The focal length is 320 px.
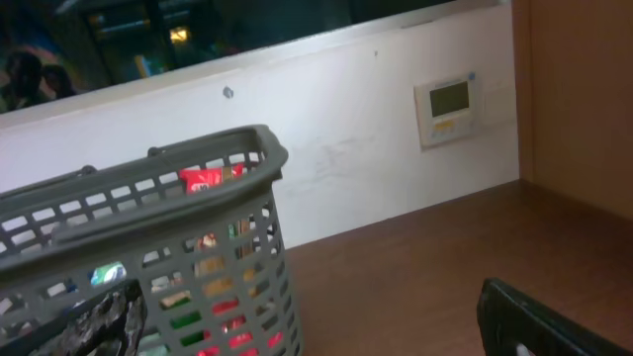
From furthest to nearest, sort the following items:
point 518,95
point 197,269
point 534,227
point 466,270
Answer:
point 518,95 > point 534,227 > point 466,270 > point 197,269

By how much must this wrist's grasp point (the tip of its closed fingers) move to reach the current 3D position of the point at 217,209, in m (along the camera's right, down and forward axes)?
(-0.075, -0.010, 0.154)

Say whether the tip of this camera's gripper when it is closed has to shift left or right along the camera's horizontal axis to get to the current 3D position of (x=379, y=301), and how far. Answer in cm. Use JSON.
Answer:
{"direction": "right", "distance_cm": 9.9}

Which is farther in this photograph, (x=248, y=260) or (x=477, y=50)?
(x=477, y=50)

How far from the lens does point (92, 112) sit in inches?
20.96

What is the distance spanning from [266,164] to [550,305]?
1.336ft

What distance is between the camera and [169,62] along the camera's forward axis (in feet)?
1.89

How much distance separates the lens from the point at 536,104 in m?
0.64

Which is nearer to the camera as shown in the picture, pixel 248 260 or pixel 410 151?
pixel 248 260

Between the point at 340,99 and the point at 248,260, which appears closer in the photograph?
the point at 248,260

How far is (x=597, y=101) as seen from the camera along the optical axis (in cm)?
51.9

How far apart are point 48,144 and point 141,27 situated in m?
0.26

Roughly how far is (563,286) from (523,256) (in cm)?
7.2

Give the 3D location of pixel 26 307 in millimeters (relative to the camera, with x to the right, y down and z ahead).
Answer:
(-216, 98, 239)

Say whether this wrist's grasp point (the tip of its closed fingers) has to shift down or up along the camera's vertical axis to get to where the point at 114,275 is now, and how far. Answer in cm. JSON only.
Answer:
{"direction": "down", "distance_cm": 4.3}

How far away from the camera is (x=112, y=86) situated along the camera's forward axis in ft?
1.78

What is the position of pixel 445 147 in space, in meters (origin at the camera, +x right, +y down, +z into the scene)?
(0.274, -0.060, 0.666)

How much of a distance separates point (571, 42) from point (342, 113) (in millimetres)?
401

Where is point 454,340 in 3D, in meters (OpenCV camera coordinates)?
(0.173, 0.201, 0.390)

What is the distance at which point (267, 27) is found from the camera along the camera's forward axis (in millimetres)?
574

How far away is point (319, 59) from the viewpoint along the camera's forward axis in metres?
0.57

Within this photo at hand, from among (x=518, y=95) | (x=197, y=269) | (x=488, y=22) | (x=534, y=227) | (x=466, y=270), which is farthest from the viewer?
(x=518, y=95)

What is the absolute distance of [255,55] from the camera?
554 millimetres

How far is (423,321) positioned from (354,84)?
406 mm

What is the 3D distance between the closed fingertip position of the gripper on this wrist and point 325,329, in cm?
40.2

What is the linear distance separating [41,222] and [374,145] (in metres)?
0.56

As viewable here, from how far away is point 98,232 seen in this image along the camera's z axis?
0.721ft
